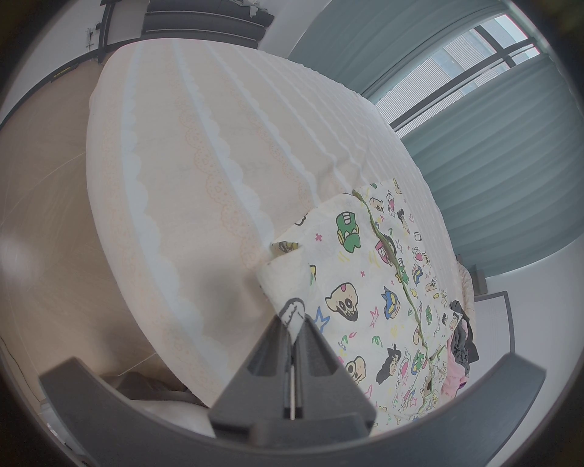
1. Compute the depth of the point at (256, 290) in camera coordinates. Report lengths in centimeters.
around 10.4 centimeters
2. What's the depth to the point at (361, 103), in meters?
around 0.631 meters
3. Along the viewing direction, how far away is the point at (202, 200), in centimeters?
around 10.5 centimeters
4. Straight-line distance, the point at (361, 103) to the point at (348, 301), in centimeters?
around 93.8 centimeters
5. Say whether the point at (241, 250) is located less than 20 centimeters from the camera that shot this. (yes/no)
yes
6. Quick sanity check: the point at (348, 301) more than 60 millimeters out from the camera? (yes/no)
yes
